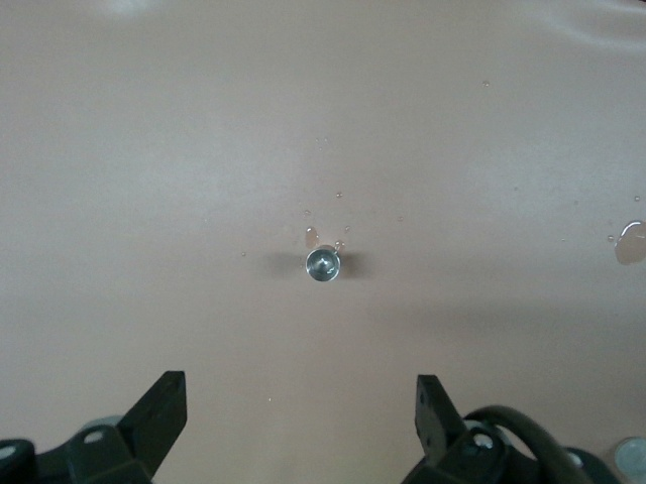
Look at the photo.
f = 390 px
Distance from the end of the fingers to the small metal cup near x=324, y=261, please. Measure in centimeters.

About 39.9 centimetres

